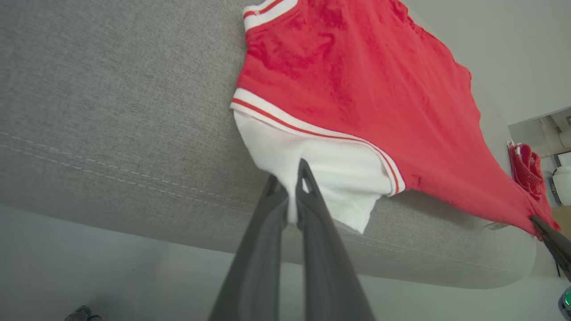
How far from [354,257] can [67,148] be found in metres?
0.267

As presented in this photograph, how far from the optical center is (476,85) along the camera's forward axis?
477 millimetres

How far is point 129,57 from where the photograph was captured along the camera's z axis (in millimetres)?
142

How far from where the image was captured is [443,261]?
1.004ft

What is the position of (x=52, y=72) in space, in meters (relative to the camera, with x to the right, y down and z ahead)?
(-0.141, -0.050, 0.123)

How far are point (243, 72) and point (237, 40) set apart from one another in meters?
0.031

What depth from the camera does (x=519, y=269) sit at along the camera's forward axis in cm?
41.4

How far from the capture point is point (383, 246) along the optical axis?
248 mm

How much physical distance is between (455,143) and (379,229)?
187 millimetres

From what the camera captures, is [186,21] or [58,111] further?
[186,21]

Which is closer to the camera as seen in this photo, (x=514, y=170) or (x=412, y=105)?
(x=412, y=105)

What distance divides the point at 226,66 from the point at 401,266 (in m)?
0.314

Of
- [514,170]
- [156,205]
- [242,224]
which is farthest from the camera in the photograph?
[514,170]

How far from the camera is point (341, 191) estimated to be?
0.155 metres

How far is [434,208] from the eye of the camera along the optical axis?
0.278 meters

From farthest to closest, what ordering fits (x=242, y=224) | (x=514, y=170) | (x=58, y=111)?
(x=514, y=170) > (x=242, y=224) > (x=58, y=111)

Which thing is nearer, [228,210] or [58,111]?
[58,111]

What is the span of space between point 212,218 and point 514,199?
0.406 m

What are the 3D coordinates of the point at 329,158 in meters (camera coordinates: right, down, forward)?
(0.030, 0.003, 0.147)

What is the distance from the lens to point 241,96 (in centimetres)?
16.9

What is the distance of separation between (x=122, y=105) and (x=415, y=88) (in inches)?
12.96

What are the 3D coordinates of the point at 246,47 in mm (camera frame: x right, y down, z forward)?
(-33, -92, 185)

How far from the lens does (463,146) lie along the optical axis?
0.316 metres
